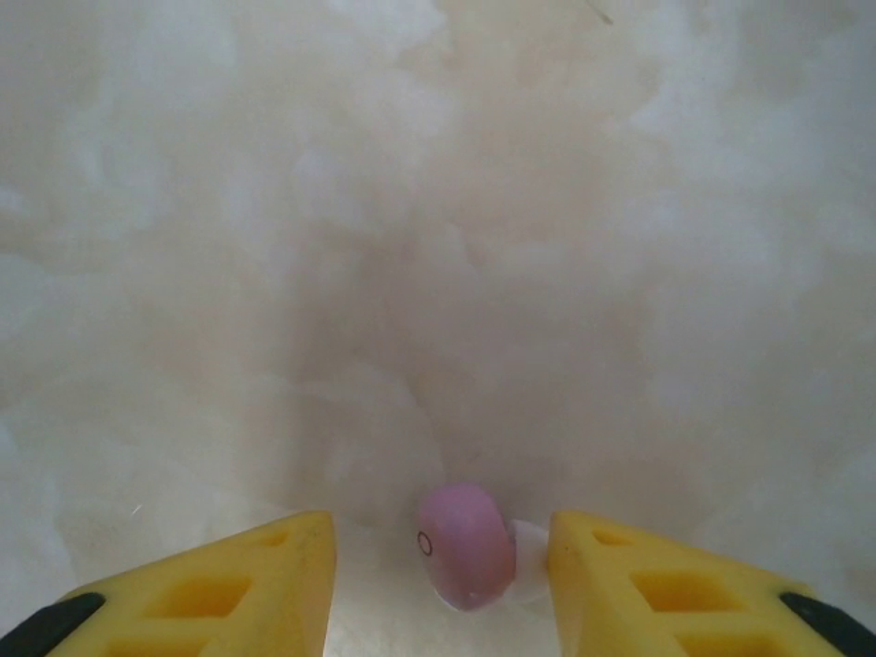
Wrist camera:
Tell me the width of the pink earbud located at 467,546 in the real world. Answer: 0.015 meters wide.
